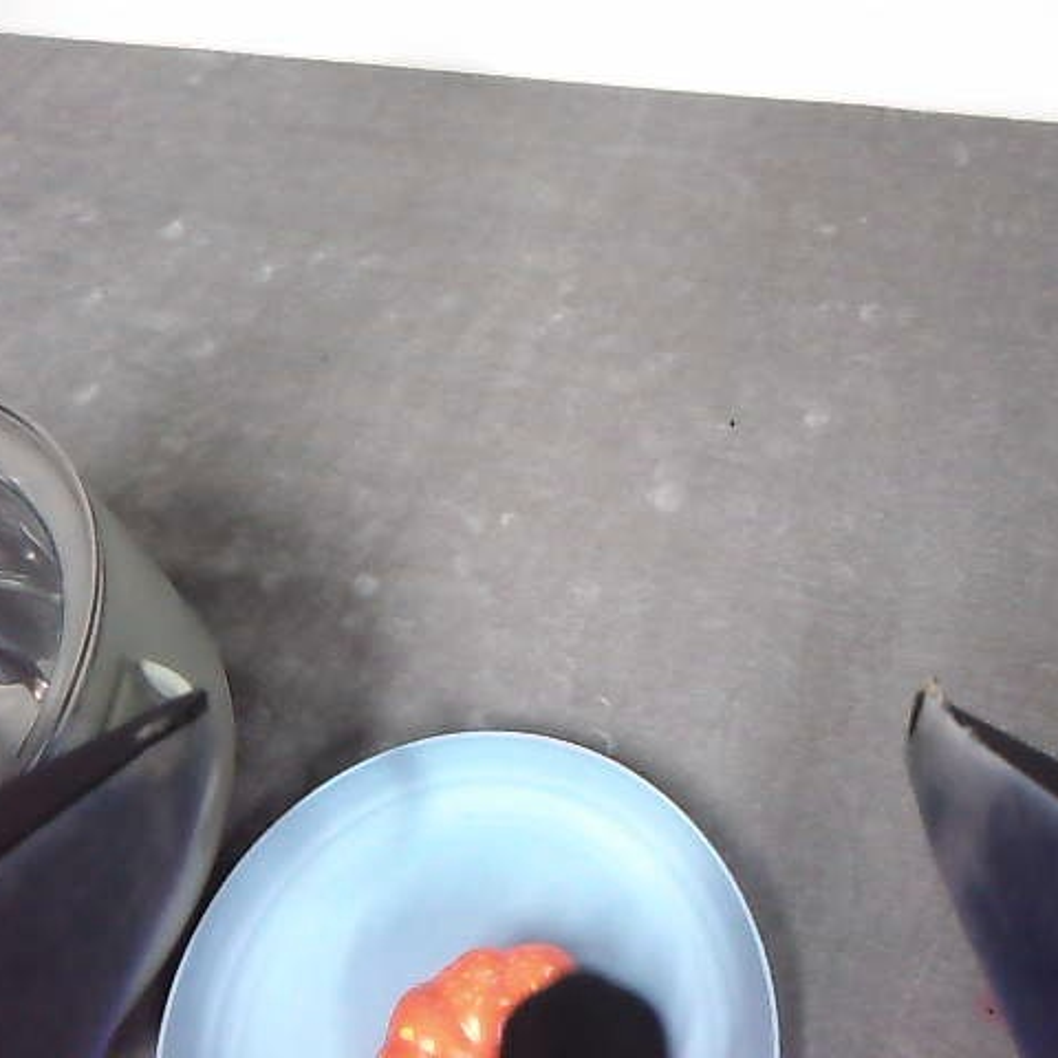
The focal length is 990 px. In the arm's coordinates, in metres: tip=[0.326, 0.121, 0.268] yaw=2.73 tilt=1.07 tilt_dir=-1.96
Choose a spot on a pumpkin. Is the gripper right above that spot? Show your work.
Pumpkin: pixel (461, 1006)
Where the gripper would land: below the picture
Offset right in the picture ≈ -0.038 m
Offset up in the picture ≈ 0.015 m
Picture right, in the arm's axes = (cos(yaw), sin(yaw)) = (cos(2.73), sin(2.73)) = (-0.916, 0.400)
Picture up, in the arm's axes = (-sin(yaw), cos(yaw)) = (-0.400, -0.916)
Move = offset right × picture right + offset up × picture up = -0.038 × (-0.916, 0.400) + 0.015 × (-0.400, -0.916) = (0.029, -0.029) m
New position = tip + move = (0.326, 0.121) + (0.029, -0.029) = (0.355, 0.092) m
Length of the move = √(0.029² + (-0.029)²) = 0.041 m
Lined up (within 0.02 m)? 0.041 ≥ 0.02, so no
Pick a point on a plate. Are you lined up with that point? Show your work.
Plate: pixel (461, 860)
Where the gripper would land: below the picture
Offset right in the picture ≈ -0.048 m
Offset up in the picture ≈ 0.078 m
Picture right, in the arm's axes = (cos(yaw), sin(yaw)) = (cos(2.73), sin(2.73)) = (-0.916, 0.400)
Picture up, in the arm's axes = (-sin(yaw), cos(yaw)) = (-0.400, -0.916)
Move = offset right × picture right + offset up × picture up = -0.048 × (-0.916, 0.400) + 0.078 × (-0.400, -0.916) = (0.013, -0.091) m
New position = tip + move = (0.326, 0.121) + (0.013, -0.091) = (0.339, 0.030) m
Length of the move = √(0.013² + (-0.091)²) = 0.092 m
Lined up (within 0.02 m)? 0.092 ≥ 0.02, so no
